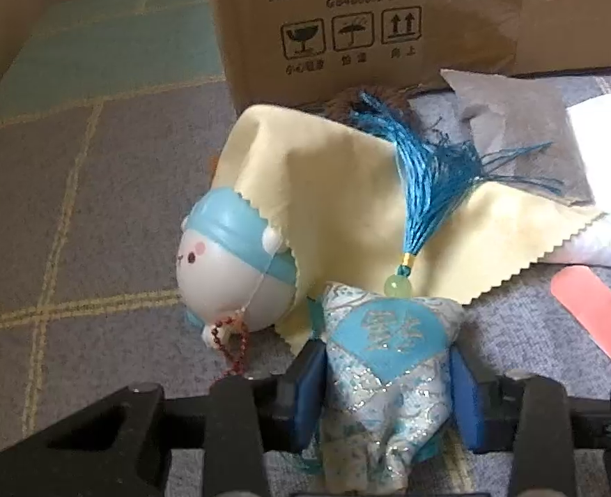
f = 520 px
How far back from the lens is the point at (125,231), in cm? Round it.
Close to 22cm.
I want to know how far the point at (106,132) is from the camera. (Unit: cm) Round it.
Somewhere near 27cm.
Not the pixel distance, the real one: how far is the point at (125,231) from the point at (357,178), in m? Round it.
~0.11m
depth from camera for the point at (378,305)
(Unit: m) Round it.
I'd estimate 0.15m.
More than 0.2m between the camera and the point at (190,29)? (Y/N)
Y
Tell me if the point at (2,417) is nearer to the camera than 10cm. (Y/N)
N
